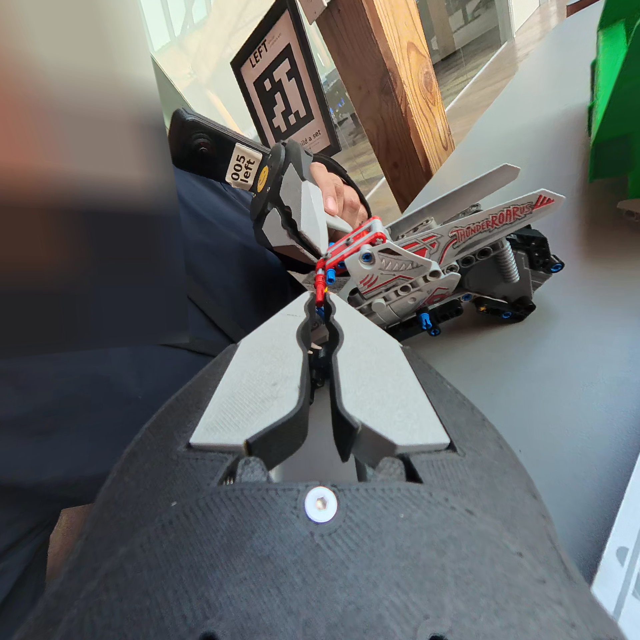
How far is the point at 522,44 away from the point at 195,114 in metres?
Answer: 4.541 m
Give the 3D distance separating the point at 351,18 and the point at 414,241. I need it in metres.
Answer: 0.891 m
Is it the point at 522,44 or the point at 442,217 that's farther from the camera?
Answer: the point at 522,44
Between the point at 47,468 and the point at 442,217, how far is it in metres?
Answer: 0.345 m
